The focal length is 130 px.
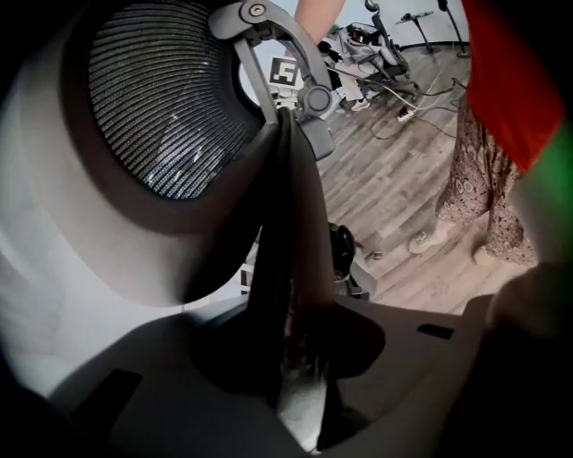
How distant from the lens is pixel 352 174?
1.24 metres

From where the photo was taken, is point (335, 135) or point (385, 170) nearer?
point (385, 170)

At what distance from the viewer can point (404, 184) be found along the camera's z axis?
820mm

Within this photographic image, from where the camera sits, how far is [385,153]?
101.3 cm

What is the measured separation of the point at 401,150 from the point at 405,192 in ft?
1.49

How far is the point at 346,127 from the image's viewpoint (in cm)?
157.2

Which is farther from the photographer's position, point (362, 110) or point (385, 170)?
point (362, 110)

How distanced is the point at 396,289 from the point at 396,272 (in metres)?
0.11

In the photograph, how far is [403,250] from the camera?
708mm

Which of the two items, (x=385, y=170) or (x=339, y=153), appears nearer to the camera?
(x=385, y=170)

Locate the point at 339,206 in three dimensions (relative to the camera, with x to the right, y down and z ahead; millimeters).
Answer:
(500, -203, 1227)

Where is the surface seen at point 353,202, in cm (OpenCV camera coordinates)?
(59.2, -22.4, 113.1)

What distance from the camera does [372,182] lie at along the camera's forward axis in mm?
1046

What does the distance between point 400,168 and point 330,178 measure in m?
0.74

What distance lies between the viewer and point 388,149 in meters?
1.00

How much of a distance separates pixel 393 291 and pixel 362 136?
1.62 m

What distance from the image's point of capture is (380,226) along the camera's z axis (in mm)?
876
